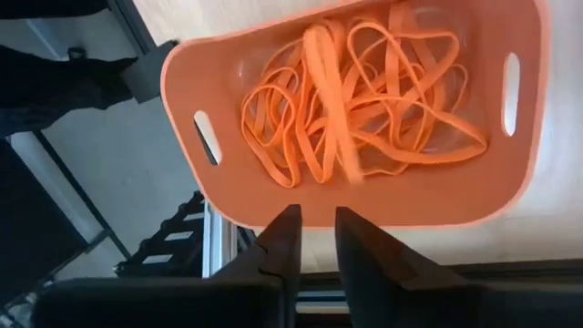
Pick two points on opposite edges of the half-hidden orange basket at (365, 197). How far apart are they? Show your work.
True span ~ 15.7 cm
Edges: (170, 117), (542, 111)
Apparent span = sqrt((542 - 170)**2 + (117 - 111)**2) = 372 px
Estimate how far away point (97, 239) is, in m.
1.866
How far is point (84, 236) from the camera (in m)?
1.869
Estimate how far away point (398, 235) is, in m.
0.218
